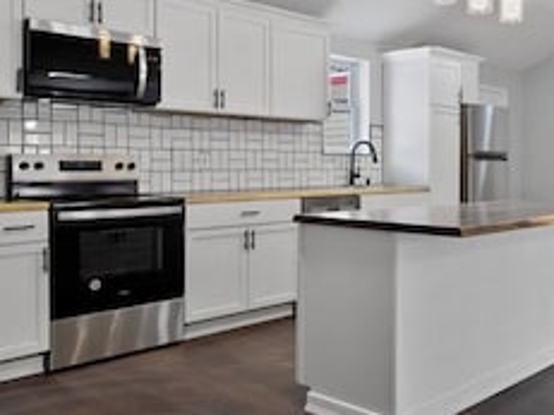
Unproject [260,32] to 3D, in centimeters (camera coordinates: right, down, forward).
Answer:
(-8, -128, 544)

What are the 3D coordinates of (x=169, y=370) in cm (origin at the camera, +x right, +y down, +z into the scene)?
(-55, 90, 416)

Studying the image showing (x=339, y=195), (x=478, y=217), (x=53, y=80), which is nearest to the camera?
(x=478, y=217)

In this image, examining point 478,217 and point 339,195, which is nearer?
point 478,217

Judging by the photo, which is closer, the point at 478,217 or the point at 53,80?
the point at 478,217

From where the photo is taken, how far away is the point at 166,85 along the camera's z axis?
16.3ft

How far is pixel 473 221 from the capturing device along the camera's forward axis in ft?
9.17

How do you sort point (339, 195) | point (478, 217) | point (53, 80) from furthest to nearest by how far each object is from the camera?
point (339, 195) → point (53, 80) → point (478, 217)

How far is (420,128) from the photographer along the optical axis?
6531 millimetres

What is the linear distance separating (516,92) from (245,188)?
4.41 meters

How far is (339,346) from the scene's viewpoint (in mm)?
3110

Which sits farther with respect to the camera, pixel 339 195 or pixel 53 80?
pixel 339 195

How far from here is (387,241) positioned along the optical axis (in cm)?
286

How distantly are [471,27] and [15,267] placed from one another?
5.01m

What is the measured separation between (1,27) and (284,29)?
198 centimetres

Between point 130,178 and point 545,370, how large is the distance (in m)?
2.89

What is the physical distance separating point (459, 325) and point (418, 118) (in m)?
3.74

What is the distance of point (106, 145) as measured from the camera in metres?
5.06

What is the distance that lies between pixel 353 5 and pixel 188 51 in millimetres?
1729

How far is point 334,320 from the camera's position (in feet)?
10.3

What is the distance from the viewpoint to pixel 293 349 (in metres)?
4.48

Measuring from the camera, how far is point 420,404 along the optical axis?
2.93 meters

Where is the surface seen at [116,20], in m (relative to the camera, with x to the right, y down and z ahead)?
(-0.91, -1.14, 4.76)
